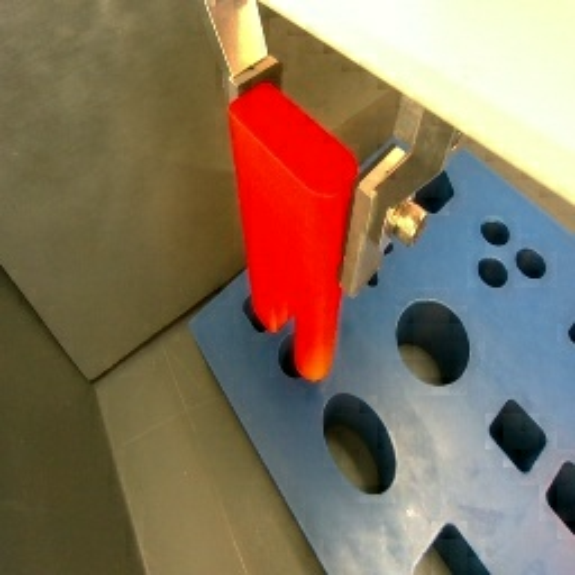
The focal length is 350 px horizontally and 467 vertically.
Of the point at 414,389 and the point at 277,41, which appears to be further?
the point at 277,41

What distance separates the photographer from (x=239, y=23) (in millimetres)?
126

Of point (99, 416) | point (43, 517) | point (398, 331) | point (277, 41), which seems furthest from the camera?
point (277, 41)

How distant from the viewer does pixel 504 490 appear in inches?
6.91

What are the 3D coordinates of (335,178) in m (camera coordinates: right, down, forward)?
(0.017, -0.026, 0.109)

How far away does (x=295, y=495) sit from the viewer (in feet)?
0.594

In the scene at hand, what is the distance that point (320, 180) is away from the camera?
0.109m

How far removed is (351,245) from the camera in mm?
121

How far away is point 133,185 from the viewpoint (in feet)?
0.835

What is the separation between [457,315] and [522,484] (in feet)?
0.246

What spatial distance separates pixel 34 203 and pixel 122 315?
0.080 meters

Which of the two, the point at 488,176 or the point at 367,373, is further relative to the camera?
the point at 488,176

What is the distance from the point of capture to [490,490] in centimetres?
17.6

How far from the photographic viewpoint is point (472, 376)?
200mm

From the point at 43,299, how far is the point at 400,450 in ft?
0.800

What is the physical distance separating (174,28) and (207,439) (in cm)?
22.0

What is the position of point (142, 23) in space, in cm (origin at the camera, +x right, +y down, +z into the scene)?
(-9.6, -13.9, 24.2)

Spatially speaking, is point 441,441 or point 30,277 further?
point 30,277

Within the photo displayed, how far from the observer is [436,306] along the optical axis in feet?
0.731

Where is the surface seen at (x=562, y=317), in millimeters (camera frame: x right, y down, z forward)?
(171, 13, 211)

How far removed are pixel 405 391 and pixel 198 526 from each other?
14.3 cm

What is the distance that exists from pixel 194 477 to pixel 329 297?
15.5 cm

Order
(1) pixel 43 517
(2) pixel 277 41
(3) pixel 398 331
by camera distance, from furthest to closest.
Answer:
(2) pixel 277 41
(3) pixel 398 331
(1) pixel 43 517
